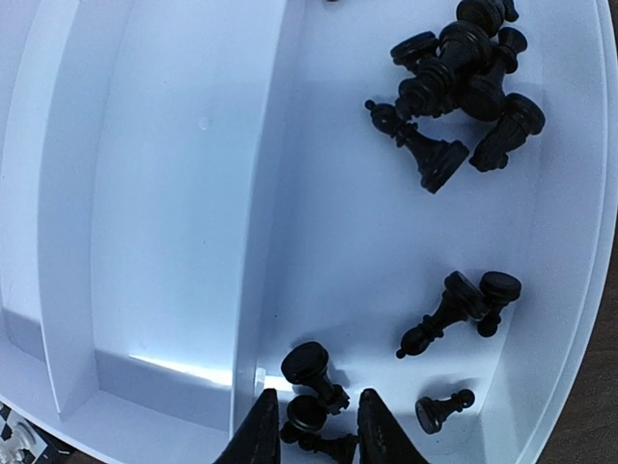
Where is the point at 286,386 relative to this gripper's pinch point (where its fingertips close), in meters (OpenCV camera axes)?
(-0.012, 0.007, 0.026)

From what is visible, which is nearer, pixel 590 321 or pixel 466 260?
pixel 590 321

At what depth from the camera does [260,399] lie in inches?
3.26

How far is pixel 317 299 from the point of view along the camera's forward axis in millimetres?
114

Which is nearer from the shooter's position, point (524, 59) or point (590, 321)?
point (590, 321)

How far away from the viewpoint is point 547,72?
0.316 ft

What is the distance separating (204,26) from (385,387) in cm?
15.8

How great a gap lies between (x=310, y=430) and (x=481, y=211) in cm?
10.5

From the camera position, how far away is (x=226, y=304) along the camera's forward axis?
117mm

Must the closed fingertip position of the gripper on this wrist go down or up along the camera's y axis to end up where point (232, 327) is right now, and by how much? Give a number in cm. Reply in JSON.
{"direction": "up", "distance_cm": 1.8}

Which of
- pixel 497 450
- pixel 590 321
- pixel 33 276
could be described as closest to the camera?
pixel 590 321

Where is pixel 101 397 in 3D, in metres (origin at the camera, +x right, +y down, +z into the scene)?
(-0.102, 0.081, 0.120)

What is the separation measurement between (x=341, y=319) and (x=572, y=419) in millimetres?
149

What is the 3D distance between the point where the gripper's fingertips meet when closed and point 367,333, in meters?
0.033

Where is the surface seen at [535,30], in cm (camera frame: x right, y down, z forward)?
(9.3, -8.3, 9.8)

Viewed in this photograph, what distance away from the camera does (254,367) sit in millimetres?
117

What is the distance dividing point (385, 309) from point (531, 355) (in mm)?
58

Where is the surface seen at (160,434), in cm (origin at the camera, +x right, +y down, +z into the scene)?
(-6.5, 8.7, 11.0)

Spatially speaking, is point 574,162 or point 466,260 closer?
point 574,162

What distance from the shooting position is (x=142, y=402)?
0.124m

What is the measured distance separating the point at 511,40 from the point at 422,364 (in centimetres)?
12.7

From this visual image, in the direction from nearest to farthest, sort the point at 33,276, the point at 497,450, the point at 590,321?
the point at 590,321
the point at 497,450
the point at 33,276

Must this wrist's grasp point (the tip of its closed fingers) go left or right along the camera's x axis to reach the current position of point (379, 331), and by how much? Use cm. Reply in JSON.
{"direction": "right", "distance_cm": 2.3}

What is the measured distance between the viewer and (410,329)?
11.3cm

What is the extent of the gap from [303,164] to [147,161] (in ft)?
0.201

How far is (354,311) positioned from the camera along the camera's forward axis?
0.114 metres

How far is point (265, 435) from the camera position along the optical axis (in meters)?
0.068
